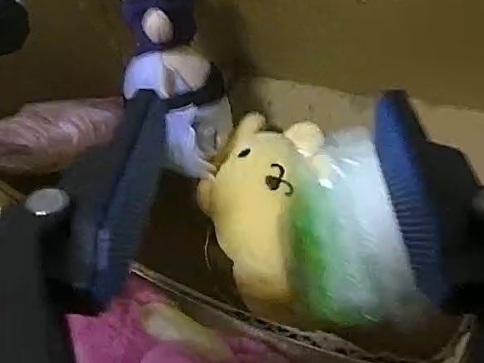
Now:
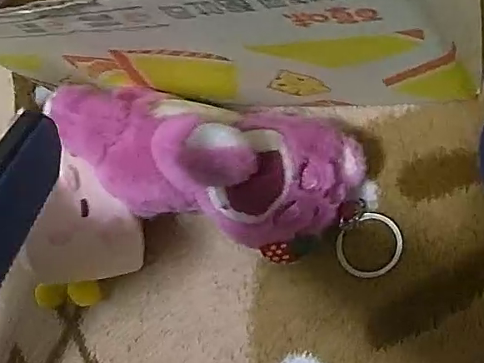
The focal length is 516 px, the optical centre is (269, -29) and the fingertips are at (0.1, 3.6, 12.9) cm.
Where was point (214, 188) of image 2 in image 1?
out of view
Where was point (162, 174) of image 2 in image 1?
out of view
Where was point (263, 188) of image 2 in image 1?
out of view
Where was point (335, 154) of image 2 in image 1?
out of view
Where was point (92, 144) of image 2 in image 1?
[83, 340]
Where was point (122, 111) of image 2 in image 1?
[117, 319]
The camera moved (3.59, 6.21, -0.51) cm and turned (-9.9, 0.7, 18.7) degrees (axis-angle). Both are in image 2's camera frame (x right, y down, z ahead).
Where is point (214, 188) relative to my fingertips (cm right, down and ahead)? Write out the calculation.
In image 1: out of view, so can't triangulate
Depth by eye ≈ 15.9 cm
Right of the camera ≈ -1.8 cm
Down from the camera ≈ 7.2 cm
From the fingertips = (right, down, depth) − fingertips = (-1.8, 7.2, 15.9) − (0.1, 3.6, 12.9) = (-1.9, 3.6, 3.0) cm
Between the fingers? no
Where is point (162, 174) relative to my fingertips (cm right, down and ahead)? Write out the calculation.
In image 1: out of view, so can't triangulate
Depth by eye ≈ 16.6 cm
Right of the camera ≈ -3.7 cm
Down from the camera ≈ 7.0 cm
From the fingertips = (right, down, depth) − fingertips = (-3.7, 7.0, 16.6) − (0.1, 3.6, 12.9) = (-3.8, 3.4, 3.7) cm
Between the fingers? no
